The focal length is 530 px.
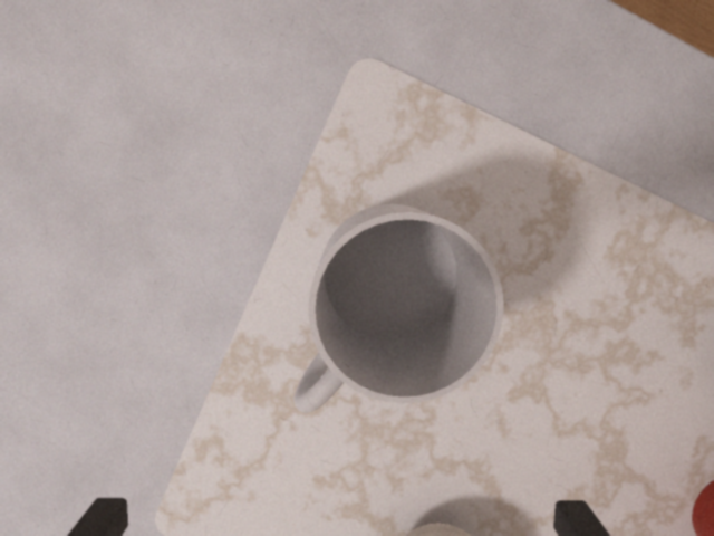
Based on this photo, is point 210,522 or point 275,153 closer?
point 275,153

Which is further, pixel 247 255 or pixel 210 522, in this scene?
pixel 210 522

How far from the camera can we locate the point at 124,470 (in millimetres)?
343

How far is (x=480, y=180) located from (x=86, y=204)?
234mm

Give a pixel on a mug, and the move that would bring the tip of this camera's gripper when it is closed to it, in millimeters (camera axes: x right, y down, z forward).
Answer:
(399, 308), offset (30, -36, 192)

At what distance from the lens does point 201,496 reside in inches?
13.58

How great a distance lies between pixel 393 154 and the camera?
0.313 metres

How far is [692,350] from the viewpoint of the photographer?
1.097ft

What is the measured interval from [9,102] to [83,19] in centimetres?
6.4

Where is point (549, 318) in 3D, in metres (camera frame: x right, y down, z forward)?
(0.119, 0.031, 0.330)

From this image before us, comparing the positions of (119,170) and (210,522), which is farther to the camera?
(210,522)

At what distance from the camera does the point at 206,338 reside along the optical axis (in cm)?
33.0

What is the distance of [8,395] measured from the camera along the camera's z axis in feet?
1.096

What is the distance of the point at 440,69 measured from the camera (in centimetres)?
30.7

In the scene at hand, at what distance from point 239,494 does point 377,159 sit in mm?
230

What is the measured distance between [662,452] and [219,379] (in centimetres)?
28.8

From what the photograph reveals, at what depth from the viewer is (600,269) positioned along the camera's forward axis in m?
0.325

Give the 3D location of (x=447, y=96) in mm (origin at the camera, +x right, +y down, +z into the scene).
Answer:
(53, -99, 308)
